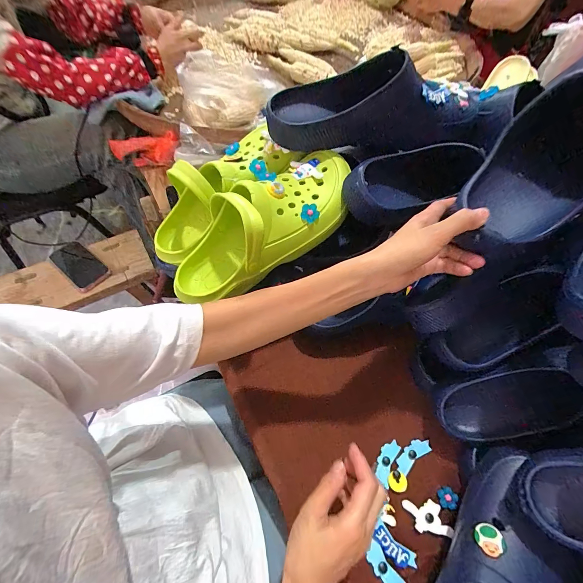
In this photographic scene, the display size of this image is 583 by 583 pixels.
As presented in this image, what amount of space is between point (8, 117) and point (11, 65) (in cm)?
29.3

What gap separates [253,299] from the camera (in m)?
0.327

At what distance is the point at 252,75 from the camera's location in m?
0.737

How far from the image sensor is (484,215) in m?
0.291

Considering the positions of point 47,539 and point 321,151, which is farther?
point 321,151

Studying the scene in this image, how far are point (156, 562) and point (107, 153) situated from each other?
1.029 metres

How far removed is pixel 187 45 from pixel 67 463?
3.649ft

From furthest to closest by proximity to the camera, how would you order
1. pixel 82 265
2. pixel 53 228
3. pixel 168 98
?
pixel 53 228 > pixel 82 265 > pixel 168 98

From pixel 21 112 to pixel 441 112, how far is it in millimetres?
1258

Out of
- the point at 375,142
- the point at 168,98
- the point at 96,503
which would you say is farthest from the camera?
the point at 168,98

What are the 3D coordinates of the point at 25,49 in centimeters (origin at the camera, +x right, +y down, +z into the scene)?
(-62.7, -57.1, 71.4)

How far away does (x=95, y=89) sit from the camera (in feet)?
2.648

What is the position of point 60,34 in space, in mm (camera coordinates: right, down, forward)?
(-825, -919, 1083)

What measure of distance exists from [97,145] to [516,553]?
1233mm

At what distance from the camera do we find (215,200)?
38.4 cm

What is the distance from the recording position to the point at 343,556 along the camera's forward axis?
273mm

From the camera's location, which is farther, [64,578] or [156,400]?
[156,400]

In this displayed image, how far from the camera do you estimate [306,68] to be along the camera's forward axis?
3.242 ft

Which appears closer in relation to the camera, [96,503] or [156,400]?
[96,503]

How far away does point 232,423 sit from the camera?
21.17 inches

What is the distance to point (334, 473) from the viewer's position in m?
0.325

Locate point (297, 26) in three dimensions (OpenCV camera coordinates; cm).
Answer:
(2.2, -94.0, 107.7)

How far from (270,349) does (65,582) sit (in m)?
0.339
